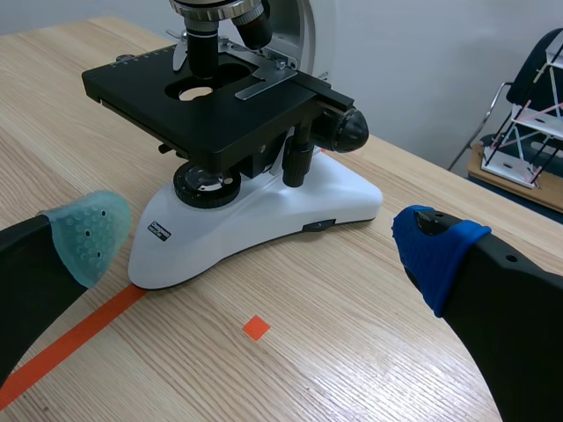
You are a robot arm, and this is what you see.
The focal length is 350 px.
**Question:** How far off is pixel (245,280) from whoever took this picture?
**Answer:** Approx. 36.2 cm

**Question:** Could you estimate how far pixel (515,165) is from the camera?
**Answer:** Approx. 110.8 cm

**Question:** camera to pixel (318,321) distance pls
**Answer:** Approx. 34.0 cm

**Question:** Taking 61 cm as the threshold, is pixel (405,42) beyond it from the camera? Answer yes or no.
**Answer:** Yes

